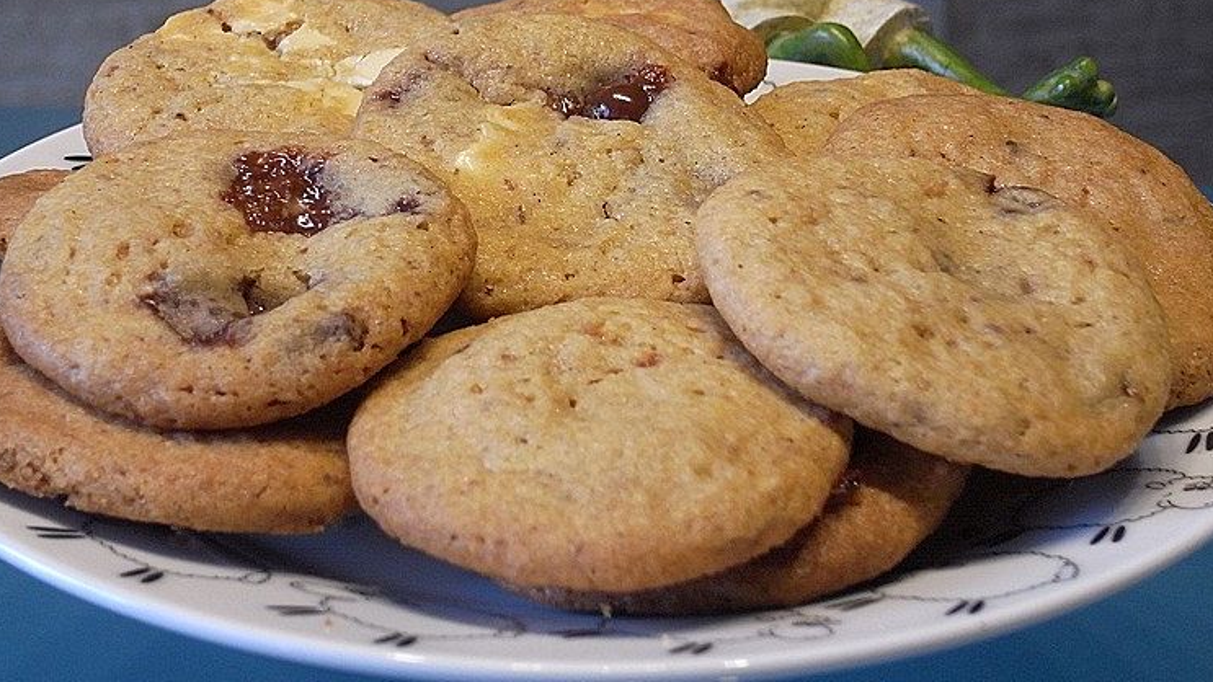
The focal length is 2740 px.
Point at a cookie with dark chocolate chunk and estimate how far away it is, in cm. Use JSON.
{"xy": [231, 274], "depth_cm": 49.2}
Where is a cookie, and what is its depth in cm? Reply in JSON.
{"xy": [593, 446], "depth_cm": 45.3}
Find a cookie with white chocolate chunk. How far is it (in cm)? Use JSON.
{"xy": [567, 154], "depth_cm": 53.3}
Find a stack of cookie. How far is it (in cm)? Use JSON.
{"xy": [580, 294], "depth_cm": 50.4}
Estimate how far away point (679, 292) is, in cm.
50.7
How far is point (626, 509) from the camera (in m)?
0.441
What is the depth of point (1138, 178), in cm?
54.0
